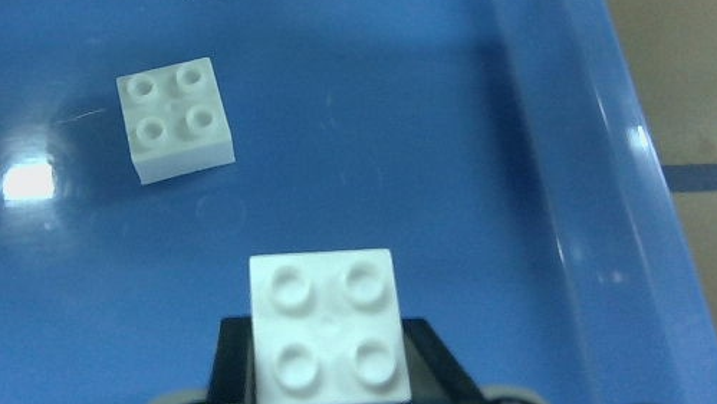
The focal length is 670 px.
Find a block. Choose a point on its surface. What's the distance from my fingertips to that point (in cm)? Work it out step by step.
Where the fingertips would meet: at (326, 360), depth ≈ 16.0 cm
Block: at (326, 325), depth ≈ 13.9 cm
Ahead = object depth − fingertip depth = 13.9 − 16.0 = -2.1 cm
Right of the fingertips ≈ -0.2 cm
Down from the fingertips ≈ -1.5 cm
Total distance = √(ahead² + right² + down²) = √((-2.1)² + (-0.2)² + (-1.5)²) = 2.6 cm
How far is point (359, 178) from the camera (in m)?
0.23
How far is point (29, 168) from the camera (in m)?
0.23
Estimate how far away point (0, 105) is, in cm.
23.9
